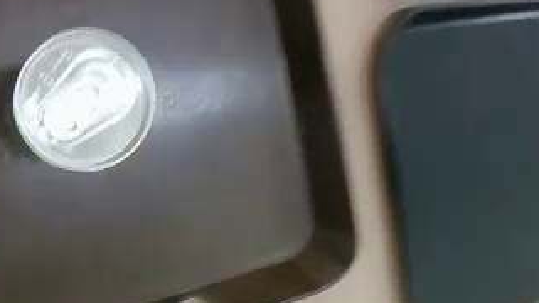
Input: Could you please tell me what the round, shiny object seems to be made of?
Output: Metal
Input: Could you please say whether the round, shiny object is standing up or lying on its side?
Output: It is standing upright.
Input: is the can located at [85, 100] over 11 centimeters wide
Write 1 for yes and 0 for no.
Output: 0
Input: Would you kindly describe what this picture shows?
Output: A drink can with a pull tab is seen from above on a dark brown tray, with another dark, tray-like object to the right on a beige surface.
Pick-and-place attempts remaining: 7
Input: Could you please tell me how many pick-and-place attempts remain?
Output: 7 attempts
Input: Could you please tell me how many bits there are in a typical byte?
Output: Eight bits
